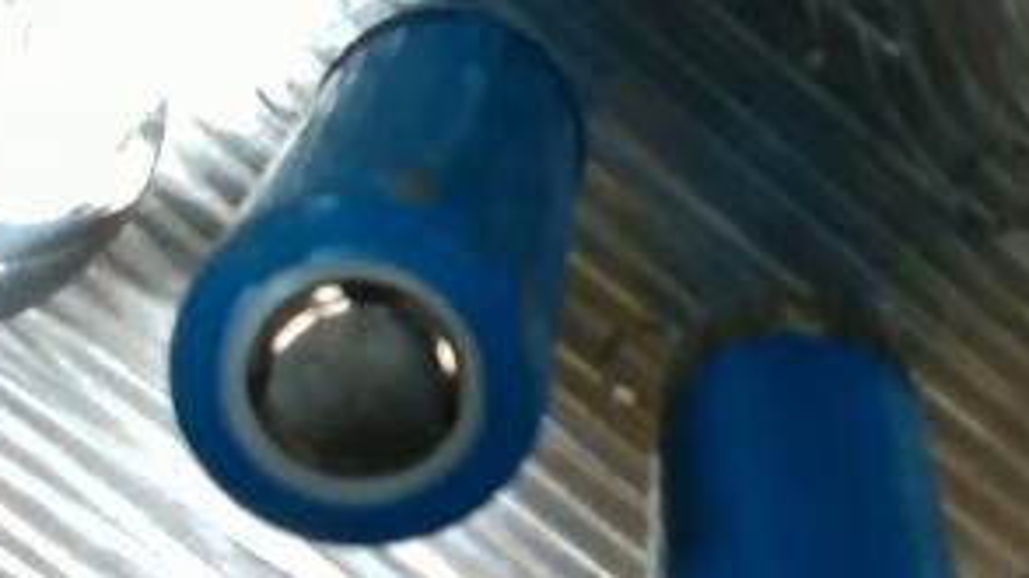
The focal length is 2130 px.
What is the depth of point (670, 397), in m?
0.142
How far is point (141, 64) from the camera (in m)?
0.140
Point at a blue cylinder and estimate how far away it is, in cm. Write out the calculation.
Position in the image: (369, 334)
Edges: (261, 191), (548, 378)
Size in the image = √((548 - 261)² + (378 - 191)²) = 343 px
True size ≈ 1.7 cm
Distance = focal length × true size / size in the image = 2130 × 1.7 / 343 = 10.6 cm
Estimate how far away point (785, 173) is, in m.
0.144
